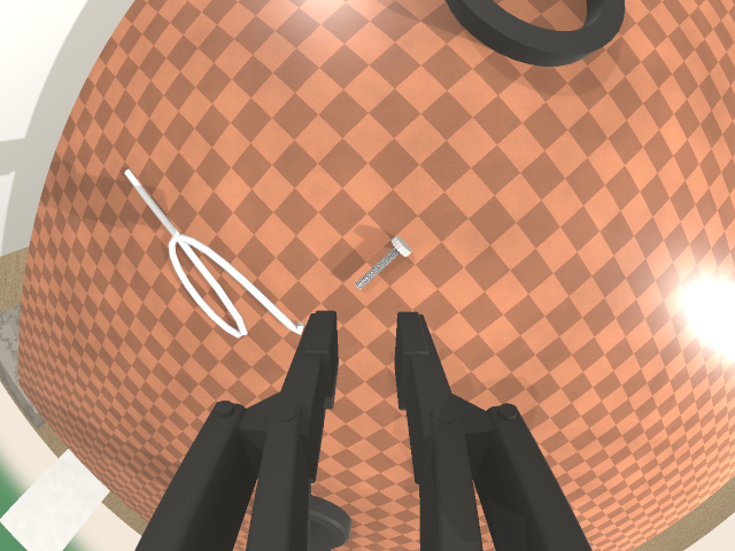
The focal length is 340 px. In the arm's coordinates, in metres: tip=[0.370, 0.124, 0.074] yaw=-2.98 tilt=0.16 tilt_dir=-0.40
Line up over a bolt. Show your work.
Bolt: at (385, 261)
Where the gripper would land: (385, 276)
Offset right in the image ~ 0.001 m
Offset up in the image ~ 0.011 m
Image right, in the arm's axes = (cos(yaw), sin(yaw)) = (cos(-2.98), sin(-2.98)) = (-0.987, -0.161)
Image up, in the arm's axes = (-sin(yaw), cos(yaw)) = (0.161, -0.987)
Move = offset right * image right + offset up * image up = 0.001 * (-0.987, -0.161) + 0.011 * (0.161, -0.987) = (0.001, -0.011) m
New position = tip + move = (0.370, 0.124) + (0.001, -0.011) = (0.371, 0.113) m
Length of the move = sqrt(0.001**2 + (-0.011)**2) = 0.011 m
Lined up before the move (within 0.02 m)? 0.011 < 0.02, so yes
